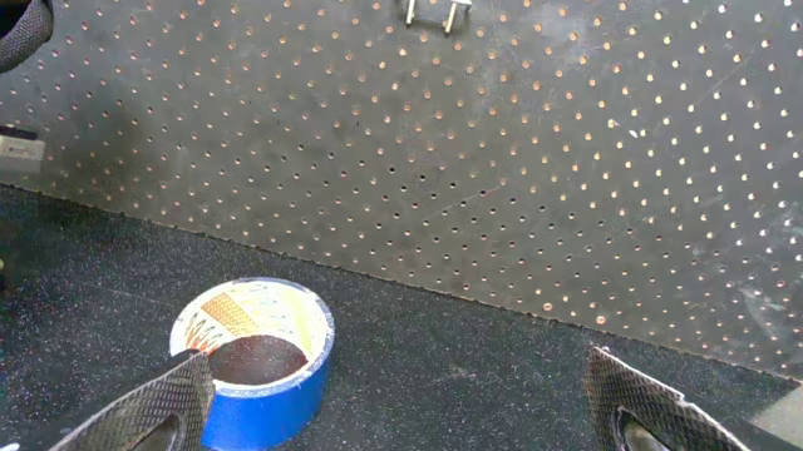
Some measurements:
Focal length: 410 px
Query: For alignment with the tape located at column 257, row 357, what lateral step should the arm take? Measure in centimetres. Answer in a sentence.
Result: The left-right offset of the tape located at column 257, row 357 with respect to the end effector is 9.8 cm left.
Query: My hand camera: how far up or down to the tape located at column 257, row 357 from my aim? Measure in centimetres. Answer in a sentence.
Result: To line the gripper up with the tape located at column 257, row 357 in its own frame, it must move 13.4 cm down.
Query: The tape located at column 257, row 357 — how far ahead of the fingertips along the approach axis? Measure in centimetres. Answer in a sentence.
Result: The tape located at column 257, row 357 lies ahead of the gripper tips, along the gripper axis, by 12.8 cm.
